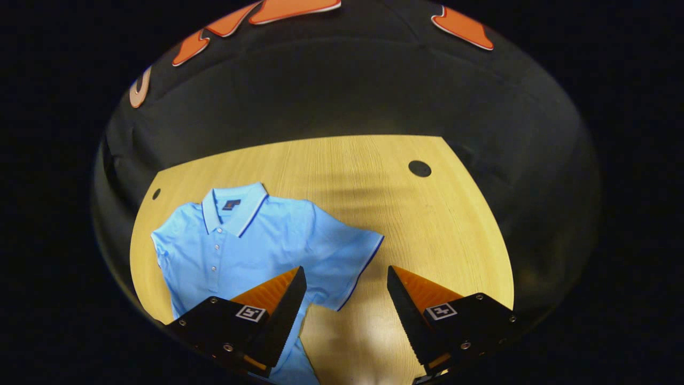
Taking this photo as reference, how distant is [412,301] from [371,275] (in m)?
0.14

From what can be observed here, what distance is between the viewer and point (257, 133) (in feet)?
1.18

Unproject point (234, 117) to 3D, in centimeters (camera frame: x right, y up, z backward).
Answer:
(-24.6, 20.4, -29.3)

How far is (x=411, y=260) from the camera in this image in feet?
0.74

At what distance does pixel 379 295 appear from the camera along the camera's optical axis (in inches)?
7.65

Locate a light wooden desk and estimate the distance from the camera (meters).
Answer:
(342, 177), 0.333 meters

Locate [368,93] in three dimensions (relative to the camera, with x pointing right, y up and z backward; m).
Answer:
(0.050, 0.231, -0.279)

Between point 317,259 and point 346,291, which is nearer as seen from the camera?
point 346,291

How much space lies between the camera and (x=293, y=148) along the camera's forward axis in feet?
1.30

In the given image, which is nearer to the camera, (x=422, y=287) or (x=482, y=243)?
(x=422, y=287)

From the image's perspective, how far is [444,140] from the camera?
0.42 m

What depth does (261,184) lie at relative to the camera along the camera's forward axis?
0.31 metres

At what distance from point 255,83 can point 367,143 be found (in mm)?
304

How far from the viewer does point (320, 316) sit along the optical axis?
0.18 metres

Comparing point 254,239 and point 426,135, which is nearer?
point 254,239

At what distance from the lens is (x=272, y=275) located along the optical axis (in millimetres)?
210

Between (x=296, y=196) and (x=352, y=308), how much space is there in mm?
232

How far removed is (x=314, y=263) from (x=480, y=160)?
1.840 feet
